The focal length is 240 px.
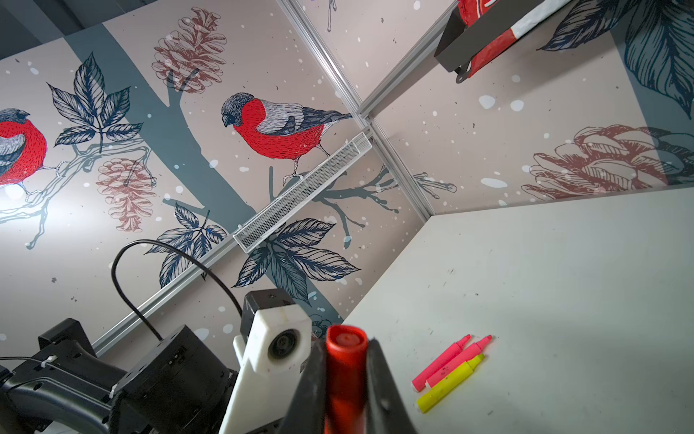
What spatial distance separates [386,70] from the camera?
0.68 m

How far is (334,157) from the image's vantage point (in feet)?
2.37

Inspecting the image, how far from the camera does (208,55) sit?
67.3 centimetres

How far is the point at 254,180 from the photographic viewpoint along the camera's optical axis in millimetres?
696

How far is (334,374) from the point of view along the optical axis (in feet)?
0.25

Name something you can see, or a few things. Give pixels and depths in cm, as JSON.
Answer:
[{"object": "yellow pen", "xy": [450, 383], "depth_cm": 35.3}, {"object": "red pen cap", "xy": [346, 349], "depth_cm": 8.1}]

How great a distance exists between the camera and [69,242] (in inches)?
20.91

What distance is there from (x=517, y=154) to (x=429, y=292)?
361mm

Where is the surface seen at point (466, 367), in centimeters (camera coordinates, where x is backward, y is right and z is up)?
(-35.5, 17.5, -21.1)

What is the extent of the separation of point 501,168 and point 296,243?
22.83 inches

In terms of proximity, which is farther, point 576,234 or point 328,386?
point 576,234

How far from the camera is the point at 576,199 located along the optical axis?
1.701 feet

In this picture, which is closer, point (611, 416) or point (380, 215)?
point (611, 416)

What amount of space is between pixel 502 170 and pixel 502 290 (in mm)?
315

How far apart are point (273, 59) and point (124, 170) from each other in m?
0.49

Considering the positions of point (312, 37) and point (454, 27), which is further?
point (312, 37)

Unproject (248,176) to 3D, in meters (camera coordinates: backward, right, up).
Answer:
(-0.691, -0.276, 0.098)

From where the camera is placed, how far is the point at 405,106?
70.9cm
